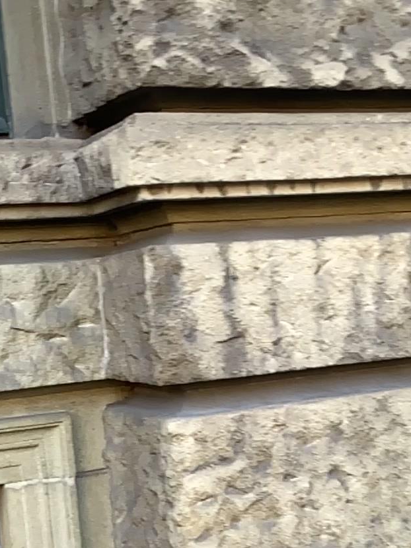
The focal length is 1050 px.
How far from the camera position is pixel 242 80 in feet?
6.29

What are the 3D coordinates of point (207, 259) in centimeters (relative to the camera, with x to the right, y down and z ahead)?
(0, -3, 190)

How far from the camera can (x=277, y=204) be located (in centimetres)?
202

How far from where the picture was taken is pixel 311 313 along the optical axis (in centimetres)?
196

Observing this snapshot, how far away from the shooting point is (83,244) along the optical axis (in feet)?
6.74

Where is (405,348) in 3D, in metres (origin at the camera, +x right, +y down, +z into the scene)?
(0.39, 0.14, 2.04)

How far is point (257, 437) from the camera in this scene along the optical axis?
1894 millimetres

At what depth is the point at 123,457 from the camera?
6.68ft

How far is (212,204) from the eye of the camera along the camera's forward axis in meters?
2.01

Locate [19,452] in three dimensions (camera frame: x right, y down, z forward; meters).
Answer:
(-0.37, 0.35, 2.08)

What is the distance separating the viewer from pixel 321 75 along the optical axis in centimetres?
198

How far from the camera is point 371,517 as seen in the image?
1.98 m
